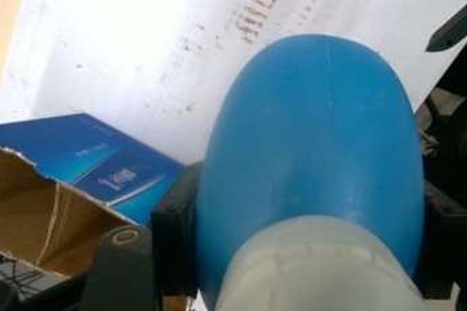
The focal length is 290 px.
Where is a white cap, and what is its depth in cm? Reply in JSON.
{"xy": [314, 271], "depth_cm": 4.9}
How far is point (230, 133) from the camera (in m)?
0.077
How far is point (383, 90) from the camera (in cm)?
7.7
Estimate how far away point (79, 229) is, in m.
0.332
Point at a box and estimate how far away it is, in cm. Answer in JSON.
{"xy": [75, 181], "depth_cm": 26.6}
